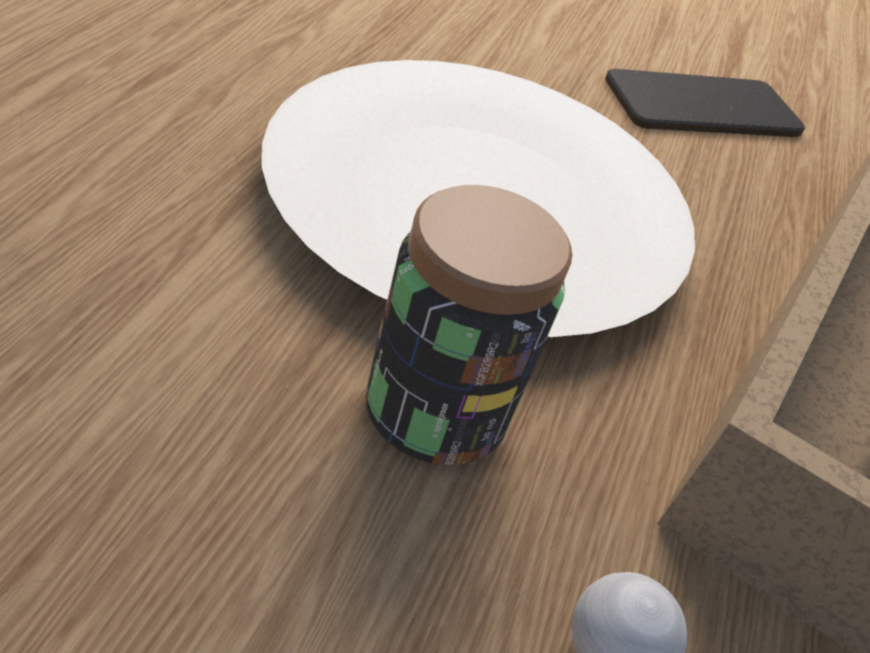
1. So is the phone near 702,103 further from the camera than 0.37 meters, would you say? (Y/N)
Y.
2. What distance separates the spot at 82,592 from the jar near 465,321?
0.173 meters.
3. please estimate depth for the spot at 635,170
0.570 meters.
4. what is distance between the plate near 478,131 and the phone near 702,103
0.205 meters.
